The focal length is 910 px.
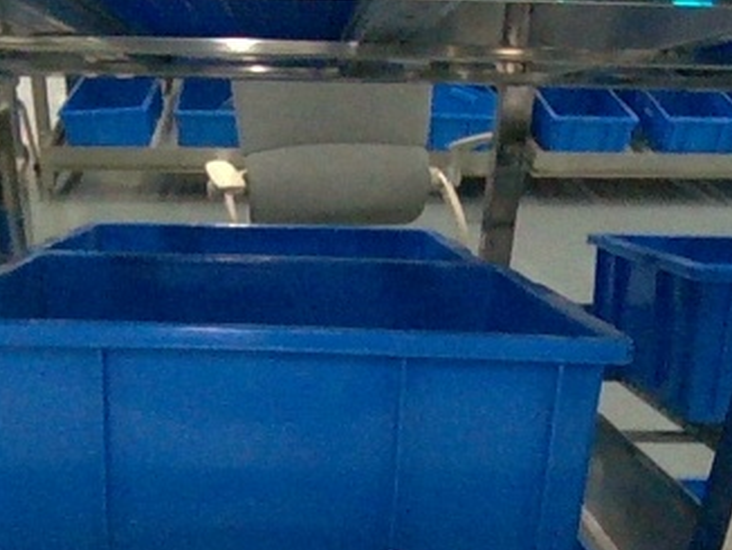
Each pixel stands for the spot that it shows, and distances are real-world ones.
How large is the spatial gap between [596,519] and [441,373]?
0.298 meters

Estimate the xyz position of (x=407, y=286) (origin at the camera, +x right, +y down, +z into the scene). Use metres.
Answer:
(0.041, 0.013, 0.915)

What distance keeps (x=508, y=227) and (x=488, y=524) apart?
2.103ft

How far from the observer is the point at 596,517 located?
785 millimetres

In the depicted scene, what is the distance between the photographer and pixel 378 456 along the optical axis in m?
0.586

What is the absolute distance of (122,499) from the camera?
57.6 cm

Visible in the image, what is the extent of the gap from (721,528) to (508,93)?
69.4 centimetres

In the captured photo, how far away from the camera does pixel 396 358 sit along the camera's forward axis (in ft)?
1.872

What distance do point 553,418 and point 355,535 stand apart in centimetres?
15.2

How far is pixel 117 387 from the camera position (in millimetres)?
560

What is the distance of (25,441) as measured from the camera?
563 mm

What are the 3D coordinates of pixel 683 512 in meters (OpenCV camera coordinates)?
(0.223, 0.168, 0.635)

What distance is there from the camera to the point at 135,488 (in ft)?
1.888

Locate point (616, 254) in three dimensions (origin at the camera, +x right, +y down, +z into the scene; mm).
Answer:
(306, -21, 1150)

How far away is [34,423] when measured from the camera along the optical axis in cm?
56.1

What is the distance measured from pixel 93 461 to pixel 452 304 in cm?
44.0

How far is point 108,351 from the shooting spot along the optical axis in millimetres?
555

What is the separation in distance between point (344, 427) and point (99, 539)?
0.180 m
